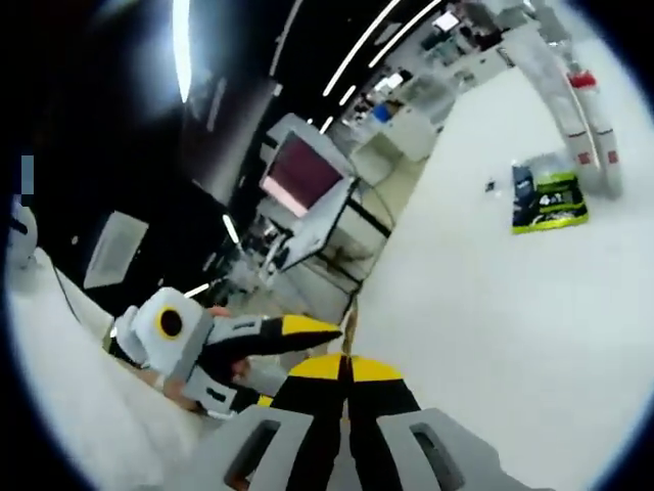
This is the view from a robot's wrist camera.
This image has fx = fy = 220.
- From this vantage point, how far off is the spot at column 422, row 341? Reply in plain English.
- Maybe 25.2 centimeters.
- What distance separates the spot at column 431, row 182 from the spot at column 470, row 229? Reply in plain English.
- About 24.6 centimeters.
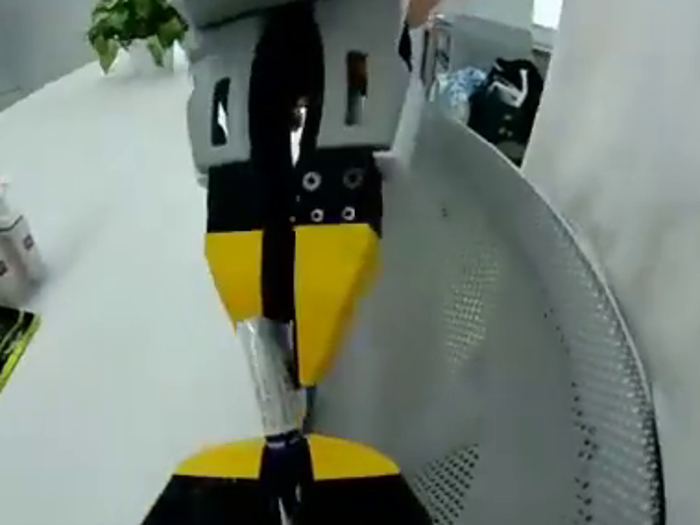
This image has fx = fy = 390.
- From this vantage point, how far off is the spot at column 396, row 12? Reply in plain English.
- Maybe 10.7 centimeters.
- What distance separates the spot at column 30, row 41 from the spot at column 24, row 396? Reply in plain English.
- About 316.4 centimeters.
